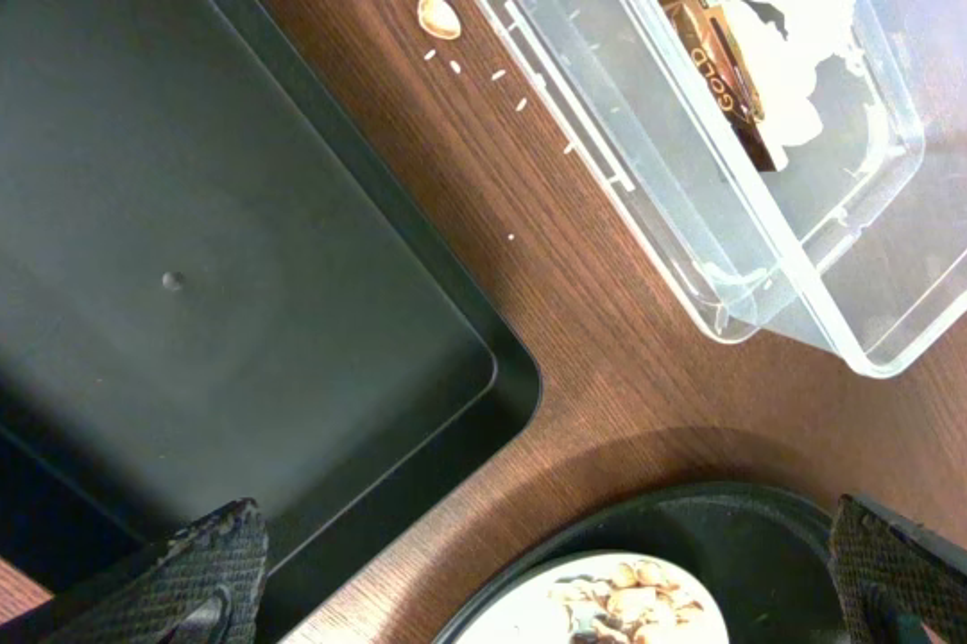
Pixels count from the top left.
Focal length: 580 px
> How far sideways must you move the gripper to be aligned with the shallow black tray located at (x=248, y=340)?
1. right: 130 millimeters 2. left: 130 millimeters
2
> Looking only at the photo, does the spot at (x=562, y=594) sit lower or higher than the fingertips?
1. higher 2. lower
2
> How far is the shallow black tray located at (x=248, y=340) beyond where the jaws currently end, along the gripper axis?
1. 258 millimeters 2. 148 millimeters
2
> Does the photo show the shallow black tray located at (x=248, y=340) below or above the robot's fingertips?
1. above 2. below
1
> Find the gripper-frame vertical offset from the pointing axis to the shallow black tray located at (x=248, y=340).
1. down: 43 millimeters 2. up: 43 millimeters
1
